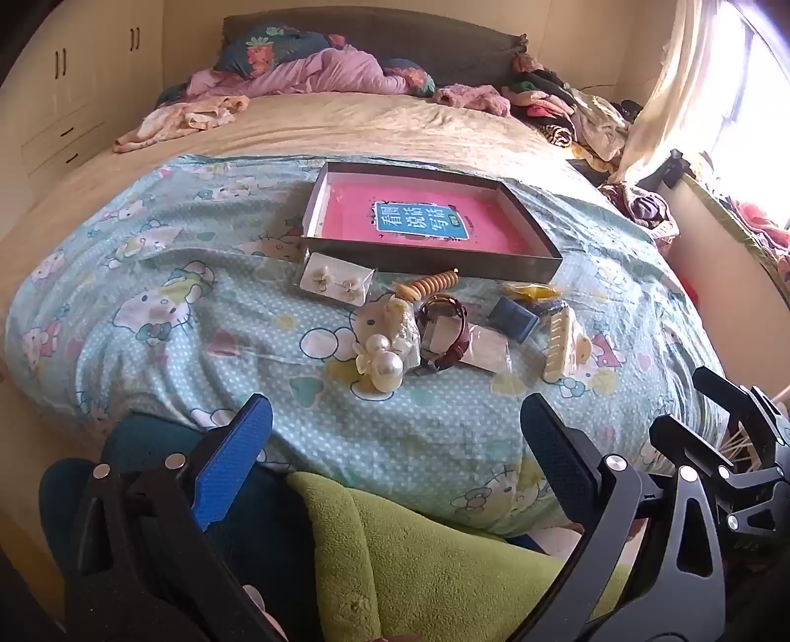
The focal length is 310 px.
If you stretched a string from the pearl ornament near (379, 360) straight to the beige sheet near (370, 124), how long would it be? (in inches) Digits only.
30.9
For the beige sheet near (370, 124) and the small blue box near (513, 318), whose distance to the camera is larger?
beige sheet
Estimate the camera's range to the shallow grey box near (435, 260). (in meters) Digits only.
0.310
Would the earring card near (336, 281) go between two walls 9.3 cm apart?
Yes
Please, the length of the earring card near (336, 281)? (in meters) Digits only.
0.066
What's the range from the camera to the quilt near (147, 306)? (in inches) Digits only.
9.5
